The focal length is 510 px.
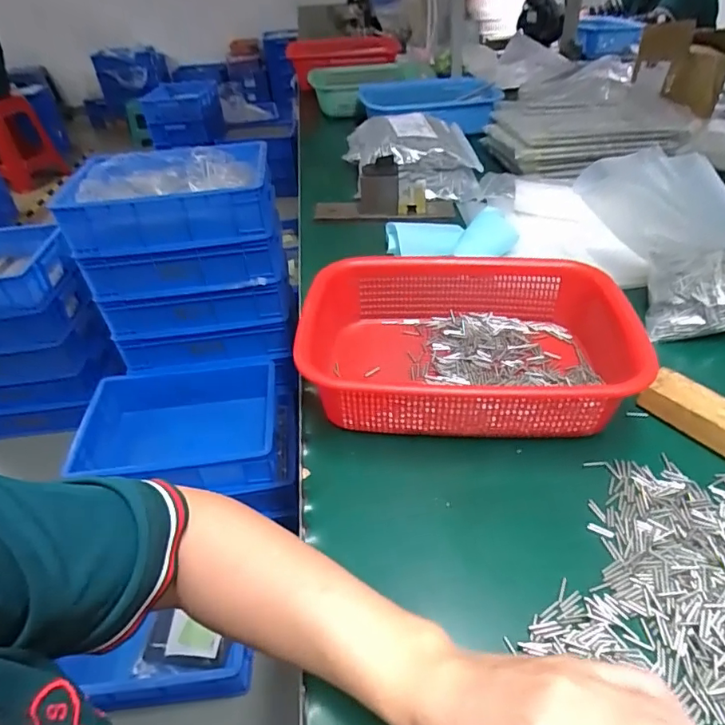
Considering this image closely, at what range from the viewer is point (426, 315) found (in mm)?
566

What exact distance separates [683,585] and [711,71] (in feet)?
3.12

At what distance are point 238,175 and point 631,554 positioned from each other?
1.04 meters

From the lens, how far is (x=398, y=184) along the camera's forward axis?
0.76 meters

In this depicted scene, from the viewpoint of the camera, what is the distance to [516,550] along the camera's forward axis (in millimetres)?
356

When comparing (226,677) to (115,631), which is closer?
(115,631)

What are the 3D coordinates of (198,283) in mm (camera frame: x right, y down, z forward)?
(-353, -170, 1123)

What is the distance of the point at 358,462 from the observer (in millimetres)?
423

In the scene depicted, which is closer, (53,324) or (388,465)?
(388,465)

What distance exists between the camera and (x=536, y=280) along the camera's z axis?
52.7cm

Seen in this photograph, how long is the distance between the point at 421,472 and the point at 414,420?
0.141 feet

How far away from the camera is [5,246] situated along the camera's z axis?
1425 mm

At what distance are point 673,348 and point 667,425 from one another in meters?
0.14

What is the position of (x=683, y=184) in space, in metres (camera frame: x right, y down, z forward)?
(0.285, -0.158, 0.456)

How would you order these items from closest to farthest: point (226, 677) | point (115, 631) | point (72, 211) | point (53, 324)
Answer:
1. point (115, 631)
2. point (226, 677)
3. point (72, 211)
4. point (53, 324)

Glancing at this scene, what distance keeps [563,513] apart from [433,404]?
0.12 metres

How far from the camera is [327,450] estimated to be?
1.407 ft

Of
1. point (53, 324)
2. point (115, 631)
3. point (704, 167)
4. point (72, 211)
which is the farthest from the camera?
point (53, 324)

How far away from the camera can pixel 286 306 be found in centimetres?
118.7

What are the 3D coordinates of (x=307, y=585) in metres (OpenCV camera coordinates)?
(-0.030, 0.124, 0.283)

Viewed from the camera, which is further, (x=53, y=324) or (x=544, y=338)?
(x=53, y=324)

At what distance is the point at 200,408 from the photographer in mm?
1244

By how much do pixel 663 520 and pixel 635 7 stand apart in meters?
2.05
